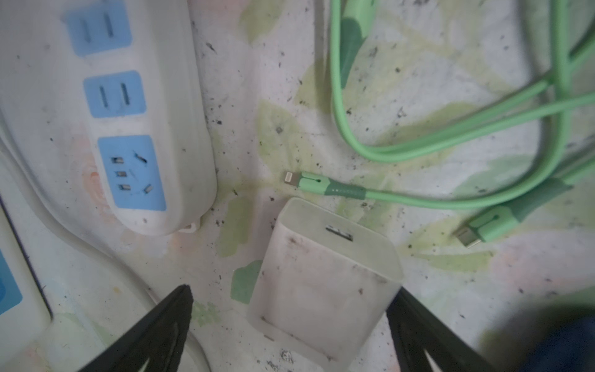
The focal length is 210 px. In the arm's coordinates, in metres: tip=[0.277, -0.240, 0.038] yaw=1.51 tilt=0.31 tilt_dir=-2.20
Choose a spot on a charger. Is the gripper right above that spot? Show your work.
Charger: pixel (321, 280)
Spot straight below the gripper: (291, 298)
Error right in the image ≈ 0.014 m
Error up in the image ≈ 0.015 m
Image right, in the arm's axes = (cos(yaw), sin(yaw)) = (cos(1.51), sin(1.51)) = (0.061, 0.998)
Image up, in the arm's axes = (-sin(yaw), cos(yaw)) = (-0.998, 0.061)
Move = error right * image right + error up * image up = 0.014 * (0.061, 0.998) + 0.015 * (-0.998, 0.061) = (-0.014, 0.015) m
New position = tip + move = (0.277, -0.240) + (-0.014, 0.015) = (0.263, -0.225) m
Distance to move = sqrt((-0.014)^2 + 0.015^2) = 0.021 m
Lined up (within 0.02 m)? 0.021 >= 0.02, so no
